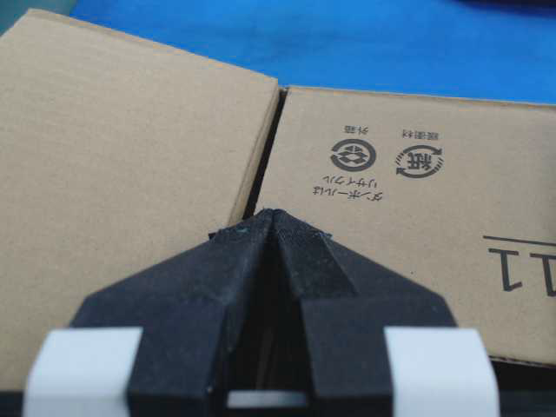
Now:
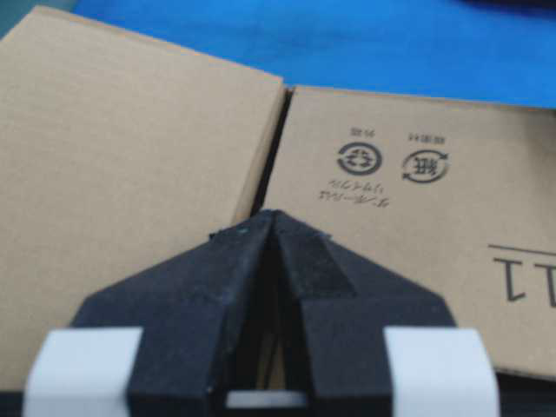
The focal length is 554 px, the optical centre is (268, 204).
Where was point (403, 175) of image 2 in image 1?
[397, 170]
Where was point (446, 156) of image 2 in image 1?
[439, 151]
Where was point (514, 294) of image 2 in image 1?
[510, 283]
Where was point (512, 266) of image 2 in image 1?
[508, 256]
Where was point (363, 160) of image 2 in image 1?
[357, 156]
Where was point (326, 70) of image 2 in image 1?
[322, 70]
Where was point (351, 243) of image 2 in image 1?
[346, 238]
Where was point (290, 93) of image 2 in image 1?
[284, 93]
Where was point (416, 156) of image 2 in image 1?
[410, 152]
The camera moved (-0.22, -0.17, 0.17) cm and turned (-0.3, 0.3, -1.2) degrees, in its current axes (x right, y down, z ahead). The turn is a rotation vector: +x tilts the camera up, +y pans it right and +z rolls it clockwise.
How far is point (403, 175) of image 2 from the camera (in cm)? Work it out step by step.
In image 1: (397, 170)
Lens distortion: small
Without the rotation = (397, 170) rotated by (0.3, -0.3, 1.2) degrees = (395, 170)
Shift in x = 395 - 403 = -8 px, too small to triangulate
Depth by eye: about 16.7 cm
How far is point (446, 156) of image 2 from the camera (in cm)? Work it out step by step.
In image 1: (439, 151)
Lens distortion: small
Without the rotation = (439, 151) rotated by (0.3, -0.3, 1.2) degrees = (437, 152)
Shift in x = 437 - 446 = -9 px, too small to triangulate
Depth by eye: about 17.2 cm
